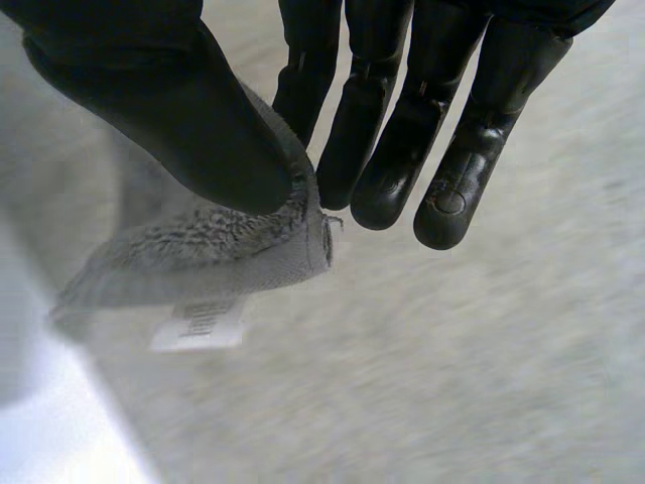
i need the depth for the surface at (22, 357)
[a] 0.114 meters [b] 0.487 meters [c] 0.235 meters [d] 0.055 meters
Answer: [b] 0.487 meters
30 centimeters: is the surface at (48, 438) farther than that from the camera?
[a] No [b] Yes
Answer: [b] Yes
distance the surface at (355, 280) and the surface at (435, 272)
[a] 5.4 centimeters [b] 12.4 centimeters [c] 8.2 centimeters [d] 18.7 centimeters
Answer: [b] 12.4 centimeters
